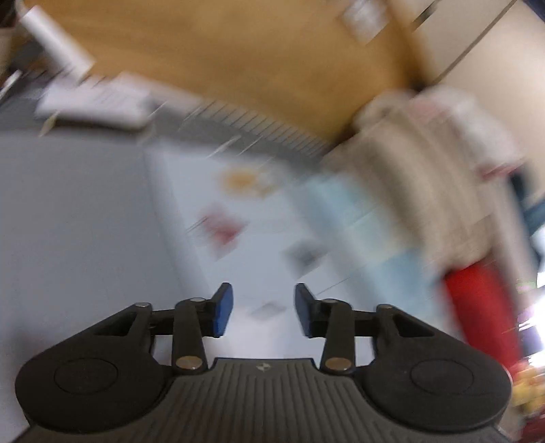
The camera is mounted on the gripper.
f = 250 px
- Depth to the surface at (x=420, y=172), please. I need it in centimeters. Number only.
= 61.7
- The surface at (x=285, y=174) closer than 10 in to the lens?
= No
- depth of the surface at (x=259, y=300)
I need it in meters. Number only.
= 0.299
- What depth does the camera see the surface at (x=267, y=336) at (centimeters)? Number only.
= 27.4
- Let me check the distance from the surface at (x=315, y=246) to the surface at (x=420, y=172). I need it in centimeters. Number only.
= 42.7
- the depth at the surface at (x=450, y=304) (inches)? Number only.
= 21.7
